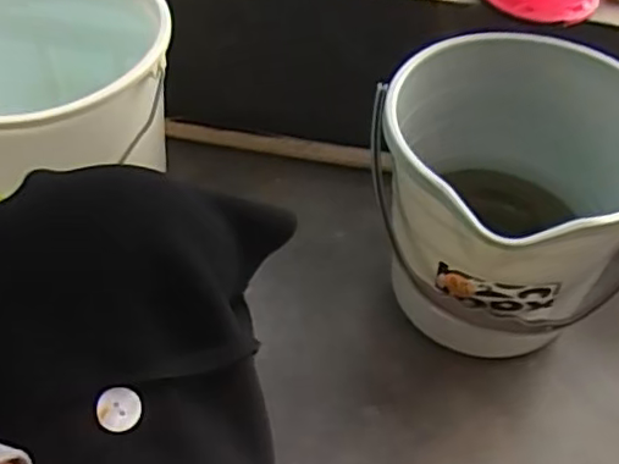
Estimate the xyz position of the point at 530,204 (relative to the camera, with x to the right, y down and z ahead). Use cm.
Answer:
(28.6, -3.6, 92.4)

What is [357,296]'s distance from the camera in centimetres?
90.9

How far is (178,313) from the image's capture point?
0.362m

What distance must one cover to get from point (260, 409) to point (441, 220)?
35.7 cm

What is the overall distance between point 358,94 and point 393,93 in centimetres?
25.0

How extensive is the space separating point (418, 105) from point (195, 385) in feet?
1.761

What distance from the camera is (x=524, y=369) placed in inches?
32.82

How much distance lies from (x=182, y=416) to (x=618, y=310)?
69.0 cm

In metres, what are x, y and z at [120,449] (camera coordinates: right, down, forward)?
(-0.087, 0.101, 0.337)

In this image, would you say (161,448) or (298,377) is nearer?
(161,448)

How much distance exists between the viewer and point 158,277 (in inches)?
14.48

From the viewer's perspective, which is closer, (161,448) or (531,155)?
(161,448)

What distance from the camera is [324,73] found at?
0.981m

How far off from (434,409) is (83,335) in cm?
53.2

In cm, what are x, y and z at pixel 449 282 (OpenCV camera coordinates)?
(14.7, 5.3, 75.0)

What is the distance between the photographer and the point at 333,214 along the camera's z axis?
3.241 ft

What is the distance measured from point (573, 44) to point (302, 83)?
36.6 cm

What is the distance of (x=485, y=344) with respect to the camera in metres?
0.837

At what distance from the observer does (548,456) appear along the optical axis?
0.773 m

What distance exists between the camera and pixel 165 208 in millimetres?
382
